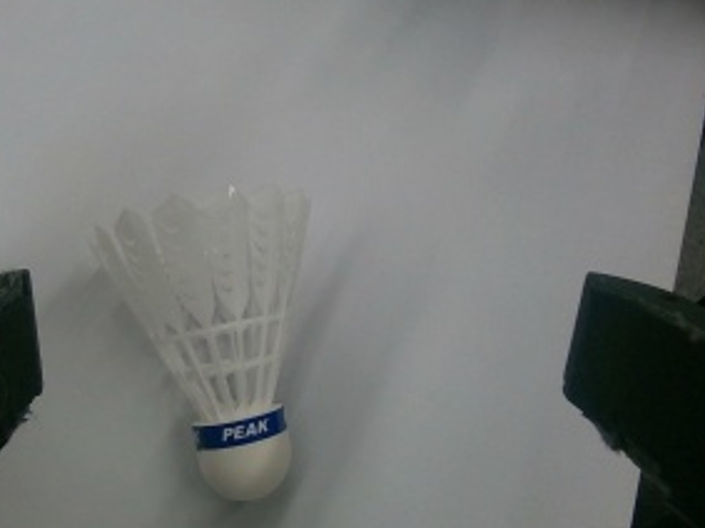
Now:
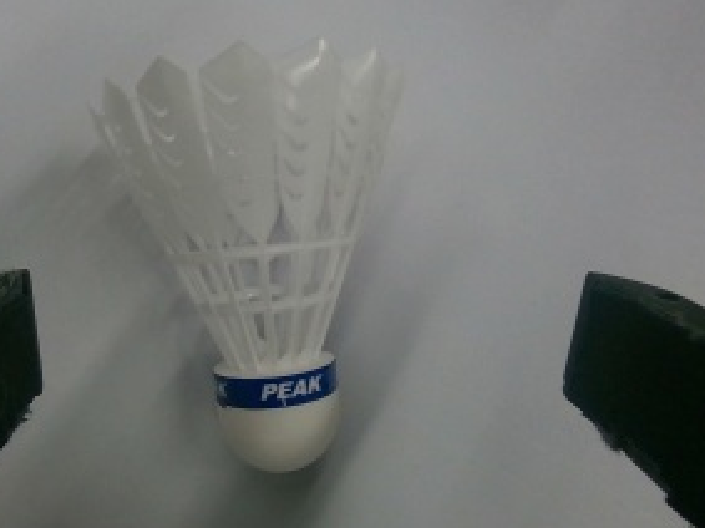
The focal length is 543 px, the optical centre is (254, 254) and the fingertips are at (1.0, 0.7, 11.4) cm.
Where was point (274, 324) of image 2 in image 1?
[227, 383]
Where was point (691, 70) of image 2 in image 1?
[583, 149]
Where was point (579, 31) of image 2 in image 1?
[482, 129]
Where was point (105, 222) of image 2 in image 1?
[109, 321]
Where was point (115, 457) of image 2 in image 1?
[121, 501]
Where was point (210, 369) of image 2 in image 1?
[190, 425]
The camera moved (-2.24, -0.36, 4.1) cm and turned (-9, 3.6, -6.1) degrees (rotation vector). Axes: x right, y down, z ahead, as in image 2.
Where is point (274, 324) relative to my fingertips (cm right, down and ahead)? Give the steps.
Match in image 1: (227, 383)
Lens distortion: small
With the camera's turn undone = (227, 383) rotated by (9, -3.6, 6.1) degrees = (185, 291)
Parallax in x = 185 - 274 = -89 px
Pixels from centre = 185 - 254 = -69 px
Depth = (focal length * move right - pixels from centre * move ahead) / parallax = (543 * (-2.24) - (-69) * 4.1) / (-89) = (-1216.32 - (-282.9)) / (-89) = -933.42 / (-89) = 10.5 cm
Right of the camera = (x - centre x) * depth / focal length = (274 - 254) * 10.5 / 543 = 0.4 cm
Down from the camera = (y - centre y) * depth / focal length = (324 - 254) * 10.5 / 543 = 1.4 cm
Offset = (right, down, depth) - fingertips = (0.4, 1.4, 10.5) - (1.0, 0.7, 11.4) = (-0.6, 0.7, -0.9) cm
If I closed now, would that point be between the fingertips? yes
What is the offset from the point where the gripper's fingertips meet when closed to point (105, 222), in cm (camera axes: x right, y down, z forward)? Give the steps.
Match in image 1: (109, 321)
Lens distortion: small
With the camera's turn undone = (109, 321) rotated by (9, -3.6, 6.1) degrees = (71, 218)
Parallax in x = 71 - 105 = -34 px
Pixels from centre = 71 - 254 = -183 px
Depth = (focal length * move right - pixels from centre * move ahead) / parallax = (543 * (-2.24) - (-183) * 4.1) / (-34) = (-1216.32 - (-750.3)) / (-34) = -466.02 / (-34) = 13.7 cm
Right of the camera = (x - centre x) * depth / focal length = (105 - 254) * 13.7 / 543 = -3.8 cm
Down from the camera = (y - centre y) * depth / focal length = (222 - 254) * 13.7 / 543 = -0.8 cm
Offset = (right, down, depth) - fingertips = (-3.8, -0.8, 13.7) - (1.0, 0.7, 11.4) = (-4.8, -1.5, 2.3) cm
If I closed now, would that point be between the fingertips? no
